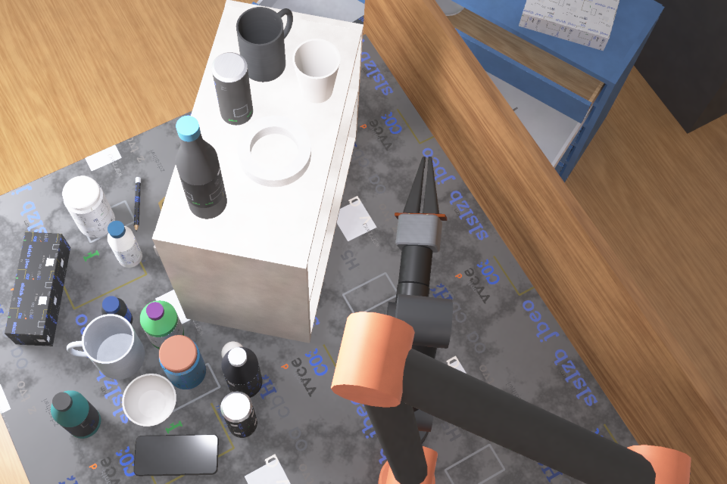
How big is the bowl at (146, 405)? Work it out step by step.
True size ≈ 9.4 cm
Endpoints: (137, 424), (161, 376)
Size in pixels = √((161 − 137)² + (424 − 376)²) = 54 px
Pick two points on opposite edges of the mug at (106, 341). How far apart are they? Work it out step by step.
True size ≈ 12.0 cm
Endpoints: (85, 328), (141, 364)
Size in pixels = √((141 − 85)² + (364 − 328)²) = 67 px
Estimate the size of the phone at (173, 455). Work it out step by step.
True size ≈ 14.5 cm
Endpoints: (134, 456), (217, 454)
Size in pixels = √((217 − 134)² + (456 − 454)²) = 83 px
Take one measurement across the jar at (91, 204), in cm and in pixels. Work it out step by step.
True size ≈ 6.9 cm
Endpoints: (71, 215), (105, 198)
Size in pixels = √((105 − 71)² + (215 − 198)²) = 38 px
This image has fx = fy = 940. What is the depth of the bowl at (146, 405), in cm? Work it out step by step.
Distance from the camera = focal length × true size / size in pixels = 940 × 9.4 / 54 = 163.6 cm
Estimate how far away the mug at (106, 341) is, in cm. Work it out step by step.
Distance from the camera = focal length × true size / size in pixels = 940 × 12.0 / 67 = 168.4 cm
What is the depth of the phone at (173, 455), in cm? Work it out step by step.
Distance from the camera = focal length × true size / size in pixels = 940 × 14.5 / 83 = 164.2 cm
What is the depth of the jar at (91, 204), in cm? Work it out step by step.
Distance from the camera = focal length × true size / size in pixels = 940 × 6.9 / 38 = 170.7 cm
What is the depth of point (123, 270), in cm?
179.9
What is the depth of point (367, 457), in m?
1.67
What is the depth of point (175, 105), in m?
2.69
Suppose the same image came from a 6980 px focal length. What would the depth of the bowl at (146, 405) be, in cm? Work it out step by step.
Distance from the camera = focal length × true size / size in pixels = 6980 × 9.4 / 54 = 1215.0 cm
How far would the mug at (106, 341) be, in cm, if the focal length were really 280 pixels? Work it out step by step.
Distance from the camera = focal length × true size / size in pixels = 280 × 12.0 / 67 = 50.1 cm
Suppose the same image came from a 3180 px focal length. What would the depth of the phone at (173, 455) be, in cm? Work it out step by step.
Distance from the camera = focal length × true size / size in pixels = 3180 × 14.5 / 83 = 555.5 cm
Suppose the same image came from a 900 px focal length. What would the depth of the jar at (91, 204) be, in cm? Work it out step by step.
Distance from the camera = focal length × true size / size in pixels = 900 × 6.9 / 38 = 163.4 cm
